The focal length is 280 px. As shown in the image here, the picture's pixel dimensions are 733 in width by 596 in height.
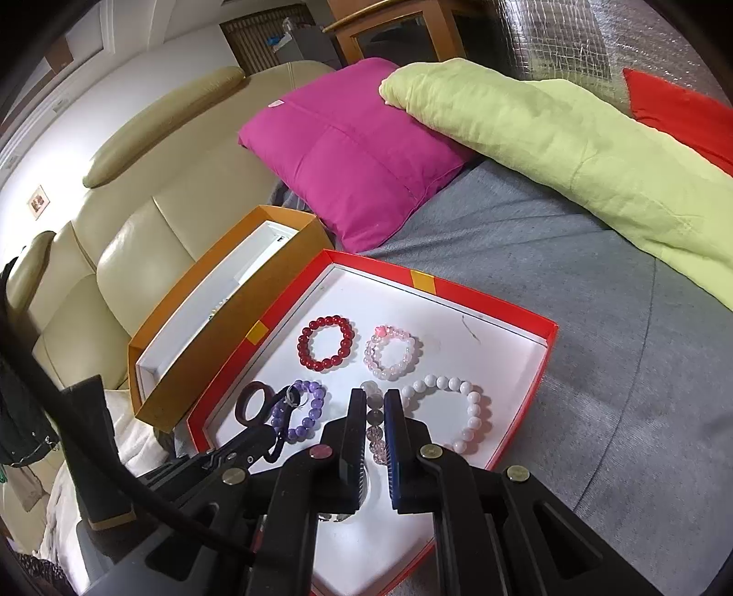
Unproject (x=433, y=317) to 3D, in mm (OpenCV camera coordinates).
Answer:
(54, -4, 238)

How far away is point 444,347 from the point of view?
218 mm

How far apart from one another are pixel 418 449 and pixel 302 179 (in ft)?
1.261

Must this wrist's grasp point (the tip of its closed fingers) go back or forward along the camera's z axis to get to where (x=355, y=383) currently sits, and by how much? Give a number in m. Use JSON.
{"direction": "forward", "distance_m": 0.099}

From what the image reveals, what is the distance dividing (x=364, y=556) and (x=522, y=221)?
352mm

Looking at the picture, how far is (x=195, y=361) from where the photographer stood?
28.9 cm

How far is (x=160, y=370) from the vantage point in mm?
359

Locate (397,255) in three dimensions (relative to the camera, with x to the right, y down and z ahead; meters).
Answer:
(0.030, -0.076, 0.309)

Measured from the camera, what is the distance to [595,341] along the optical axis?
17.8 cm

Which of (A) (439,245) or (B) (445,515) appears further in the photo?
(A) (439,245)

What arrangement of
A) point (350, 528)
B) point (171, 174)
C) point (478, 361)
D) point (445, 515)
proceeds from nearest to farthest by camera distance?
point (445, 515), point (350, 528), point (478, 361), point (171, 174)

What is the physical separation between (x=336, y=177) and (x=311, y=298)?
166mm

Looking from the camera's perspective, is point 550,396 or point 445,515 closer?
point 445,515

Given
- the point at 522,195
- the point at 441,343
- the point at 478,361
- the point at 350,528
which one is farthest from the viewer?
the point at 522,195

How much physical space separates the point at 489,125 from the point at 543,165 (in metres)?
0.075

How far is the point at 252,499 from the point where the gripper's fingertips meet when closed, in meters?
0.078

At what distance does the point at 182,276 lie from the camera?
0.395m

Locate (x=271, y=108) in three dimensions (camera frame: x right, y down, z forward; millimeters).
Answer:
(-175, -375, 365)

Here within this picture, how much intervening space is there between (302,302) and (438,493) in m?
0.283

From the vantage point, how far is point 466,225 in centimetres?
30.5

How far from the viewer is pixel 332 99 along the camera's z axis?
0.346m

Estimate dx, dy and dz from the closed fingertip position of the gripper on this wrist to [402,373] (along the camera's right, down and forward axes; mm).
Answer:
(24, 3, 88)

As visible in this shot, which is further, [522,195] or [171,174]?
[171,174]

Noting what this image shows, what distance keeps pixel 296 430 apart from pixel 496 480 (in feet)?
0.596

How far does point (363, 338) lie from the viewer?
0.254 meters

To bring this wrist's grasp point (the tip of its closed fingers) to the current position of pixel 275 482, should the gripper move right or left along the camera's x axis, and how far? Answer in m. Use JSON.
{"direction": "left", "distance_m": 0.027}

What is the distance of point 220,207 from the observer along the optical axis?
44.7cm
